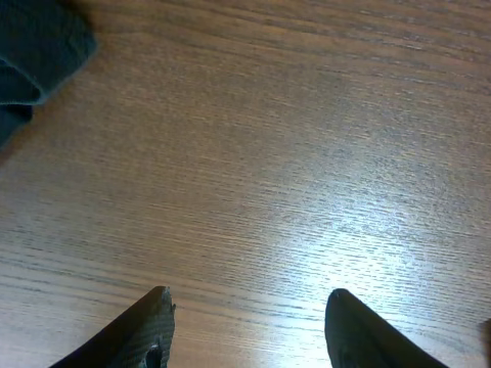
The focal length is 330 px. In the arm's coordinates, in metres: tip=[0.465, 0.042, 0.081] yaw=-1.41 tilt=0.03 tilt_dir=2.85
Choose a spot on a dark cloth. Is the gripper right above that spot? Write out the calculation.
Dark cloth: at (7, 46)
Spot straight below the gripper: (252, 174)
Offset right in the image ≈ -0.105 m
Offset up in the image ≈ 0.064 m
Image right, in the arm's axes = (cos(yaw), sin(yaw)) = (cos(-1.41), sin(-1.41)) = (0.160, -0.987)
Image up, in the arm's axes = (-sin(yaw), cos(yaw)) = (0.987, 0.160)
Move = offset right * image right + offset up * image up = -0.105 * (0.160, -0.987) + 0.064 * (0.987, 0.160) = (0.046, 0.114) m
Target = tip + move = (0.465, 0.042) + (0.046, 0.114) = (0.511, 0.156) m
Length of the move = sqrt(0.046^2 + 0.114^2) = 0.123 m
Lined up (within 0.02 m)? 0.123 >= 0.02, so no
